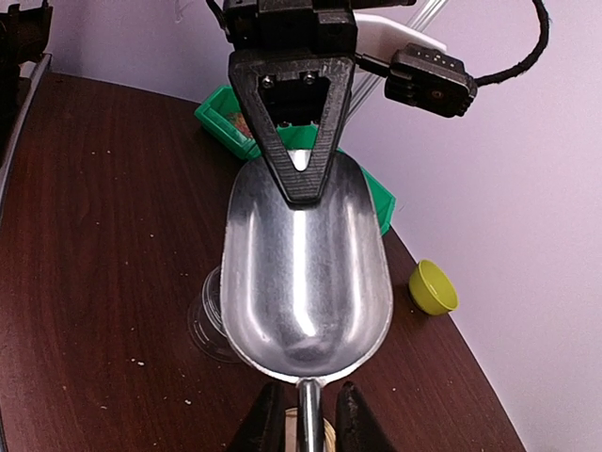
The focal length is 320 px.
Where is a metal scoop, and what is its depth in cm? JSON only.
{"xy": [308, 294], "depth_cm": 12.9}
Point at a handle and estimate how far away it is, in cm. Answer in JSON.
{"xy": [310, 421], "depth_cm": 7.5}
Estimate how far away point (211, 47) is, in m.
0.553
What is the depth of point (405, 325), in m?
0.482
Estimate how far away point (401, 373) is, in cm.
39.8
